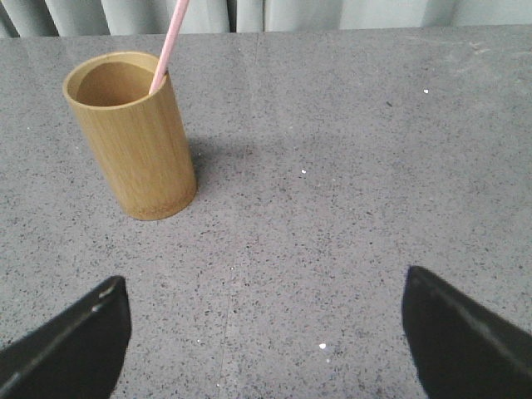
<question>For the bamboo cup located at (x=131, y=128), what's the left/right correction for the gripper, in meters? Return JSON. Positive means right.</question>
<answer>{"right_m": -0.101}</answer>
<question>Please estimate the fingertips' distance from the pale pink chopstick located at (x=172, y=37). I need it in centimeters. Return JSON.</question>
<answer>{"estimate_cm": 23.8}</answer>
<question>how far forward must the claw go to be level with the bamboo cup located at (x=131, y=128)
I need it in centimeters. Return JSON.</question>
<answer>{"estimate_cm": 20.0}</answer>
